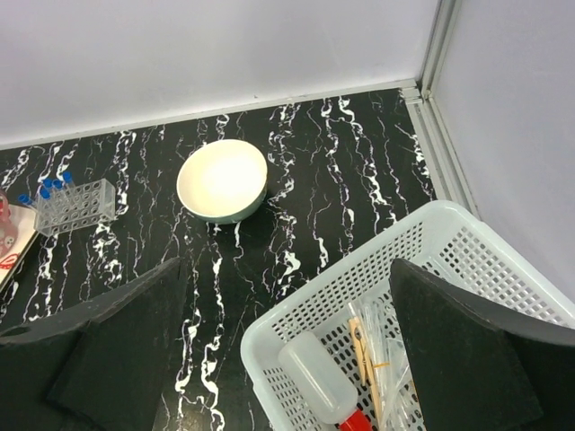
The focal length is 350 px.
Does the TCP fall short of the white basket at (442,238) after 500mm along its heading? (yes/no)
no
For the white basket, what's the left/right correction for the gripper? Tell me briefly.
From here, 221mm right.
